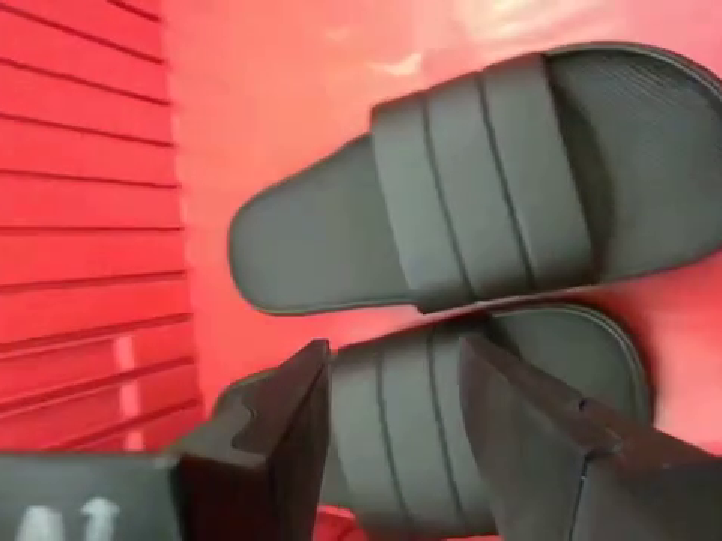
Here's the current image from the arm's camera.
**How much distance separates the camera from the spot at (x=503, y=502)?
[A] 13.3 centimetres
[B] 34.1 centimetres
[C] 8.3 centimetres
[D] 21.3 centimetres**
C

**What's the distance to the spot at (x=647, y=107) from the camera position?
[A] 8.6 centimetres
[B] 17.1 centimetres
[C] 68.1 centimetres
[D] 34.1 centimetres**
B

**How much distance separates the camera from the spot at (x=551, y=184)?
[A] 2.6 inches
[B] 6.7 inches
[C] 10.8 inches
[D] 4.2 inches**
B

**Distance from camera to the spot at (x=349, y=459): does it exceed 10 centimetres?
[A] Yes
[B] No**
A

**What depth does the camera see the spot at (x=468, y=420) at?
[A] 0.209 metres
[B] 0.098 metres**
B

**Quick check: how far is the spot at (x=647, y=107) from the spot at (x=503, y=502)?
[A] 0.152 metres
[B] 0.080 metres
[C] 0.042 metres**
A

